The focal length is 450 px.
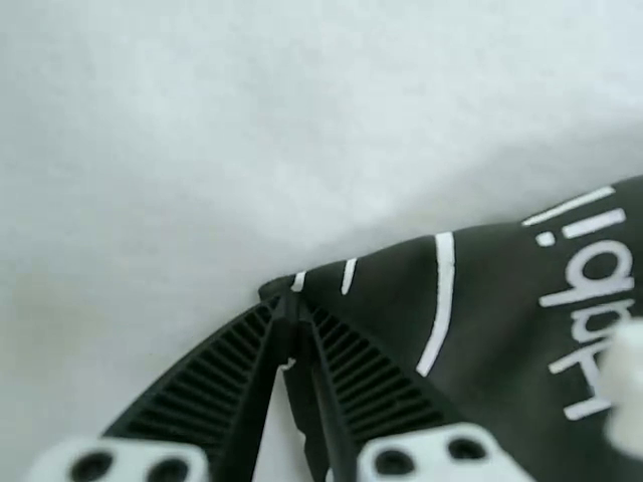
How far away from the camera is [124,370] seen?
4.89 inches

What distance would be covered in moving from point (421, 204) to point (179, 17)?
71mm

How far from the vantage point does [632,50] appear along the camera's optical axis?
0.342 feet

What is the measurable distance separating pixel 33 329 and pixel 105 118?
2.36 inches

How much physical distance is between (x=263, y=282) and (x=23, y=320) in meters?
0.065

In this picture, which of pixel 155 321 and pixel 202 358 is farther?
pixel 155 321

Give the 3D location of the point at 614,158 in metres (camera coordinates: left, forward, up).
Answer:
(-0.071, 0.110, 0.020)

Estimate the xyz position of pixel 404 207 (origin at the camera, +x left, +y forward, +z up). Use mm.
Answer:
(-21, 113, 9)

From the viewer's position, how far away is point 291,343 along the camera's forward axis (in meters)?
0.118

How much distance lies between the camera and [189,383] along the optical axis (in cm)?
9.4

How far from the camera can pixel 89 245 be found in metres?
0.116

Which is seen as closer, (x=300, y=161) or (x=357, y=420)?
(x=357, y=420)

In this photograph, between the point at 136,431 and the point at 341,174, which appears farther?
the point at 341,174

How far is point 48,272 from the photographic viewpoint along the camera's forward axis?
0.385 ft

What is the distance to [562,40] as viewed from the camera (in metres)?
0.104

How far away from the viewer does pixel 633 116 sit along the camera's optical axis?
0.355 feet

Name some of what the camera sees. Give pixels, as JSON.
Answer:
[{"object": "black shirt", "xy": [483, 332]}]

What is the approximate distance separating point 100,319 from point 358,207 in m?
0.074
